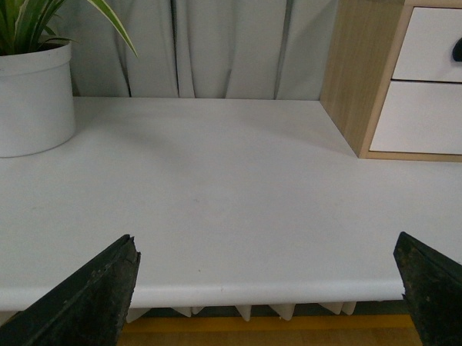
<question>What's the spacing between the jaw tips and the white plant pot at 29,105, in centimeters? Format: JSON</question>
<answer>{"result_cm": 42.4}</answer>
